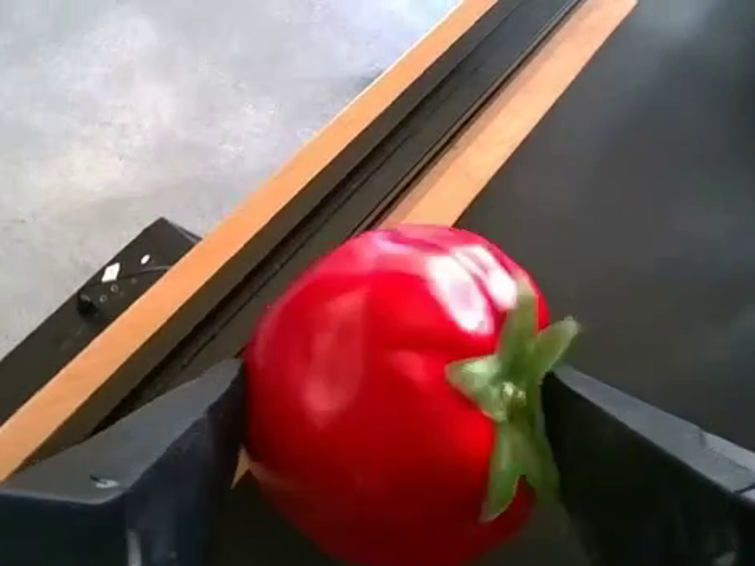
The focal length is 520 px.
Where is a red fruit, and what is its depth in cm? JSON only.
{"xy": [398, 449], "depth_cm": 7.3}
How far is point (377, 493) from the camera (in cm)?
7.4
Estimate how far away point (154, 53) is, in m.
1.145
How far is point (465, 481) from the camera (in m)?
0.074
